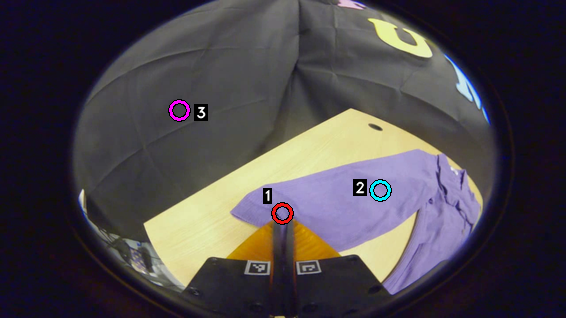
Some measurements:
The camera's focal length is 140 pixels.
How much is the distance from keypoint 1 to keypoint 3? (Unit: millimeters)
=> 612 mm
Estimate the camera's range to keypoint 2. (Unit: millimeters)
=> 181 mm
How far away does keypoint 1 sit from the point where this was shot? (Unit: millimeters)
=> 149 mm
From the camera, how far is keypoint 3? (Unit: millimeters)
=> 442 mm
